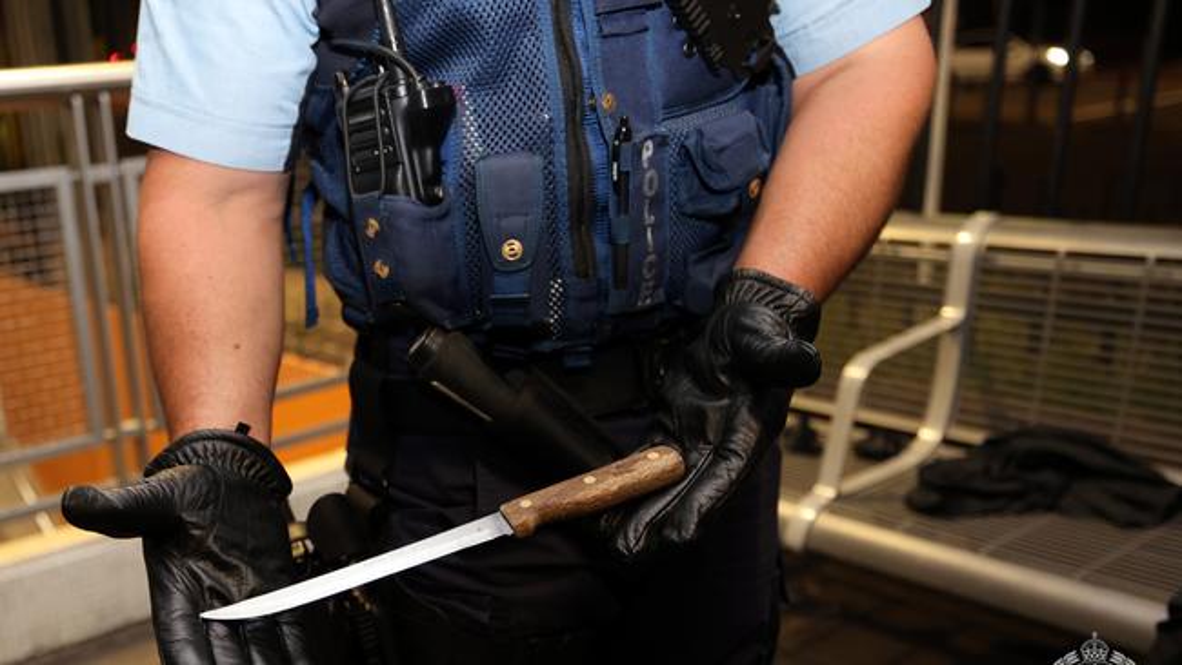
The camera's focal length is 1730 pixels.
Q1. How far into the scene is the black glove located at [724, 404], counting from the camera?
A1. 1.003 metres.

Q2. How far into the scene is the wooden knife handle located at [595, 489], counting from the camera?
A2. 0.970 metres.

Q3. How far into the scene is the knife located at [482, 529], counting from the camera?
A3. 0.977 metres.

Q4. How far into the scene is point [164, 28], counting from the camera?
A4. 0.970 metres.

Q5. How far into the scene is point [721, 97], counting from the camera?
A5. 1.065 metres.

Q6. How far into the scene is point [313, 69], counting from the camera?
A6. 0.994 metres.

